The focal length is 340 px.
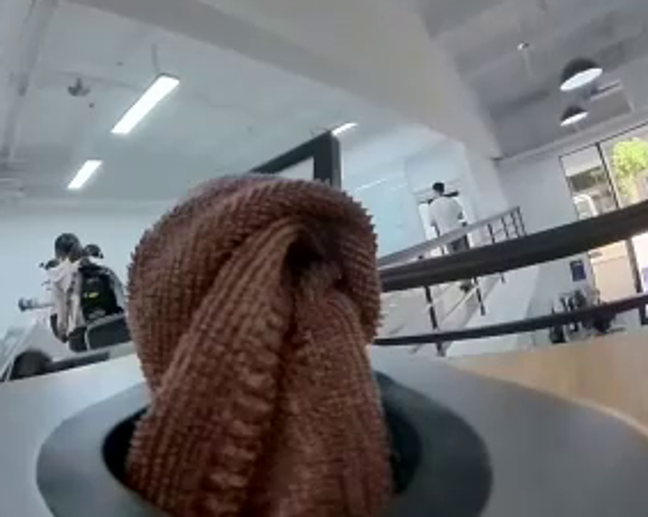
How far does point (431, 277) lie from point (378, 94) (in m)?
1.992

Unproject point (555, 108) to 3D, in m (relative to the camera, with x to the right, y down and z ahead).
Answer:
(5.073, -2.888, 6.410)

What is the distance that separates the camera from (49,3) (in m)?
1.858

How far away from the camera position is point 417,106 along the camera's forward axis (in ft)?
10.067

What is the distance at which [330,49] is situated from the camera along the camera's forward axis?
1.870 m

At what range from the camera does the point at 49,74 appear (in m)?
2.878

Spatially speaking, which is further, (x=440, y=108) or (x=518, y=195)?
(x=518, y=195)

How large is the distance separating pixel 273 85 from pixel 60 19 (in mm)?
3105

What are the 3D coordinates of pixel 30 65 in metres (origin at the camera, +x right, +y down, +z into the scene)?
(-3.123, -1.916, 2.484)

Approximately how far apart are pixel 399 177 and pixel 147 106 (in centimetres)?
479.5

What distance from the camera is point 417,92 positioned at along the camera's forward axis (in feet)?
10.303

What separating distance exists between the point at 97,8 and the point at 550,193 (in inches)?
338.09

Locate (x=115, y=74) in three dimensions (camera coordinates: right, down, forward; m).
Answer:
(-2.568, -2.191, 3.356)

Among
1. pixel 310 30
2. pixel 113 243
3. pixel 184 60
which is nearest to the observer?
pixel 310 30

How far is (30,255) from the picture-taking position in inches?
207.58

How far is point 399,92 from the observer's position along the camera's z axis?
269.9cm

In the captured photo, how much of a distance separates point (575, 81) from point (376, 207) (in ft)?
13.070

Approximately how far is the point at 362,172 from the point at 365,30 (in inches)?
173.07

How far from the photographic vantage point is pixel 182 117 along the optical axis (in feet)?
16.078

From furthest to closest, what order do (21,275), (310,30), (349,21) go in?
(21,275), (349,21), (310,30)

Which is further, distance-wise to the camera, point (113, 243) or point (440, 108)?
point (113, 243)

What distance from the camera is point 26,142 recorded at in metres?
4.126
